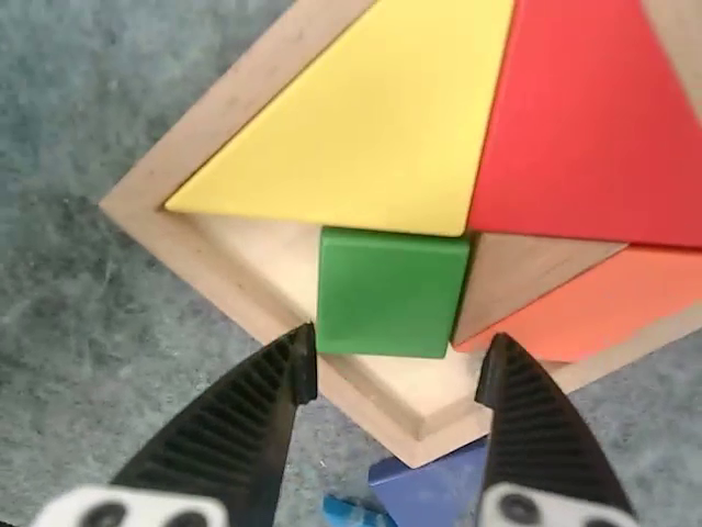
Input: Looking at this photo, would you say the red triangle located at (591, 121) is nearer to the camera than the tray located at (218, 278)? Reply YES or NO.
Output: YES.
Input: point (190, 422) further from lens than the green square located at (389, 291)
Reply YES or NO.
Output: NO.
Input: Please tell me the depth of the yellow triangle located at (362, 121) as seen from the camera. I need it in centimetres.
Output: 10.3 centimetres.
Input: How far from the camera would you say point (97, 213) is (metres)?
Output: 0.125 metres.
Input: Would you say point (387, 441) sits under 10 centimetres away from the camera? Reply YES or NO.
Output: NO.
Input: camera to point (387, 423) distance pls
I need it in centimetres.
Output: 14.8 centimetres.
